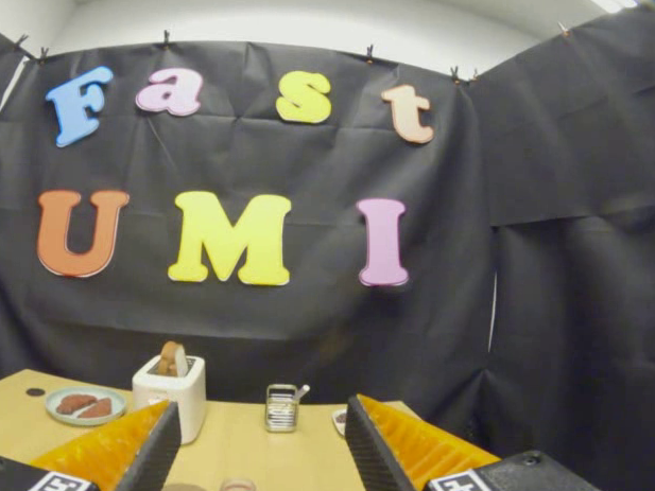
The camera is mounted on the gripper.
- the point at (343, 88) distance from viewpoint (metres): 1.202
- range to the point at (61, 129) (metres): 0.948
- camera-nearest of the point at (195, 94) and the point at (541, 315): point at (541, 315)
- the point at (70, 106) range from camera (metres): 0.970
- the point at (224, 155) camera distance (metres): 1.040
